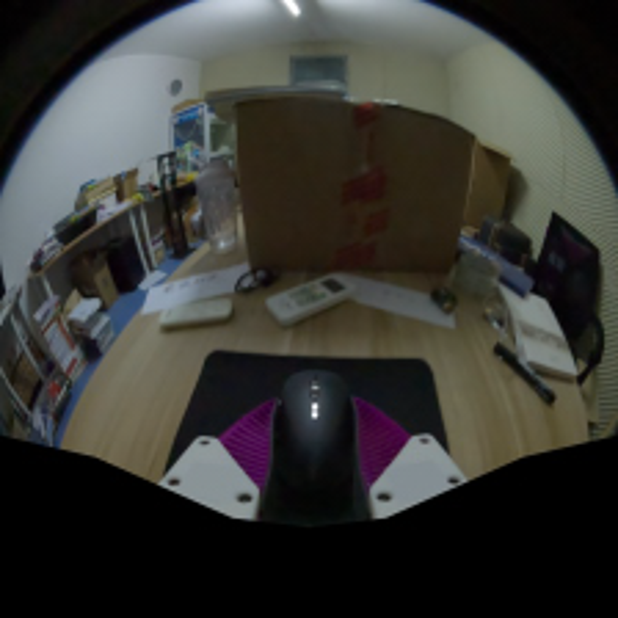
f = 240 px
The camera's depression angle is 38 deg.
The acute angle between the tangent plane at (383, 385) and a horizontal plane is 2 deg.
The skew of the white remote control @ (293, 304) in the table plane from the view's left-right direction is 33 deg.
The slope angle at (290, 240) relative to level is 87 deg.
